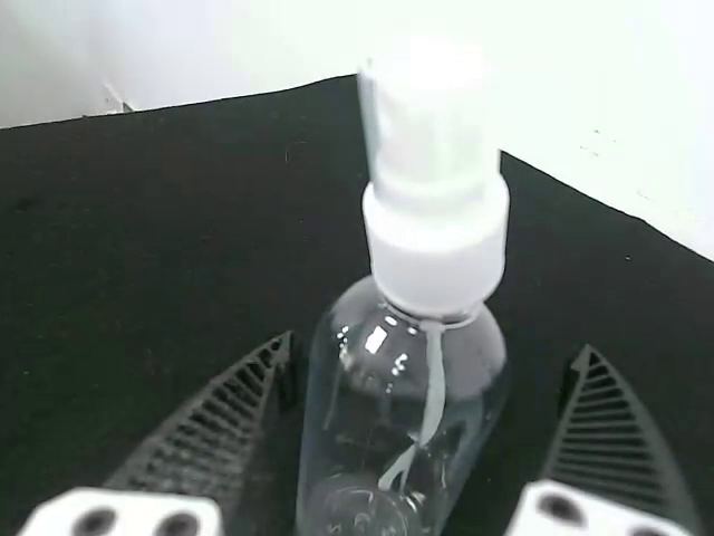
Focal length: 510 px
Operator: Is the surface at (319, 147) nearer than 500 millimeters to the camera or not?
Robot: Yes.
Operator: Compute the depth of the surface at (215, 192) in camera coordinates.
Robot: 295 millimeters.
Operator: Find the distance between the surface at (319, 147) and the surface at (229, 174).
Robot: 70 millimeters.
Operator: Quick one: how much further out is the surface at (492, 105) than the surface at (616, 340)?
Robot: 168 millimeters.
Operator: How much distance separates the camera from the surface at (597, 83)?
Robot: 339 millimeters.
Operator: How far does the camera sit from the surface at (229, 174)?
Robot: 311 millimeters.
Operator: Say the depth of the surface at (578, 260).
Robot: 285 millimeters.
